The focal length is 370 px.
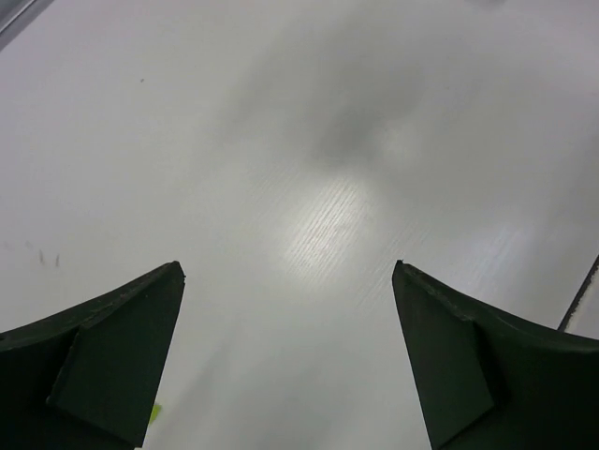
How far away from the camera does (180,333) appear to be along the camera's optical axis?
371 mm

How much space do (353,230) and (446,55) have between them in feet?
0.818

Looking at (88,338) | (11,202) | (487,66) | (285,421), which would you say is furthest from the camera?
(487,66)

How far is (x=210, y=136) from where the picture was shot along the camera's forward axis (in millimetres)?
417

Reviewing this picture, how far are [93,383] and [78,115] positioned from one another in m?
0.426

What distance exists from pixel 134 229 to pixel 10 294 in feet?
0.458

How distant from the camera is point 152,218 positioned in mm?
395

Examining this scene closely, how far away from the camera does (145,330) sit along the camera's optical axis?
0.115m

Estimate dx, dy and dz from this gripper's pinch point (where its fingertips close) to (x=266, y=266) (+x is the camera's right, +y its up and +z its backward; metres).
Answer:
(-0.032, -0.025, -0.238)

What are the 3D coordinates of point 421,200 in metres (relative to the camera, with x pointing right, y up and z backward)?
(0.131, 0.028, -0.406)

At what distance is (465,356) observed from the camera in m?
0.085

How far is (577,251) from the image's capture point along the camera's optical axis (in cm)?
39.6

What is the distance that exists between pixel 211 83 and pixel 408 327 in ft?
1.282

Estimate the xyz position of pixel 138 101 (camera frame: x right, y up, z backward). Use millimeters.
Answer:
(-192, 144, -424)

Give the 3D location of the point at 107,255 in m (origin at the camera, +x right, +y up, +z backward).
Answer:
(-0.208, -0.032, -0.386)

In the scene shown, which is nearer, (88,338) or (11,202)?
(88,338)

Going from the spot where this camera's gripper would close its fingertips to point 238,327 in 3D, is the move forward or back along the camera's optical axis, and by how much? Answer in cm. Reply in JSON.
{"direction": "forward", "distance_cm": 22.4}

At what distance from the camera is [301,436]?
35.3 centimetres

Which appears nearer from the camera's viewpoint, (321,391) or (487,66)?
(321,391)

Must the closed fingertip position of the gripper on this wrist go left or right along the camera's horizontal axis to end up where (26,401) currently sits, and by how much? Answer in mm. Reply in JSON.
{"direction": "left", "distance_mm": 43}

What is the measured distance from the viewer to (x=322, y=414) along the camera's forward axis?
14.07 inches

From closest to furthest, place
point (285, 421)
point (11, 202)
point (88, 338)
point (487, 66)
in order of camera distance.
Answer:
point (88, 338), point (285, 421), point (11, 202), point (487, 66)

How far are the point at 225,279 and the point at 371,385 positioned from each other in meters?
0.182

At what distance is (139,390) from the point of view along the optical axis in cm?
11.1

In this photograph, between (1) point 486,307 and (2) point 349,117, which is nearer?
(1) point 486,307

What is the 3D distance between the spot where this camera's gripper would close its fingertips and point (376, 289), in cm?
25.4

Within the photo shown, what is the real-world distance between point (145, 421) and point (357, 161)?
346 mm
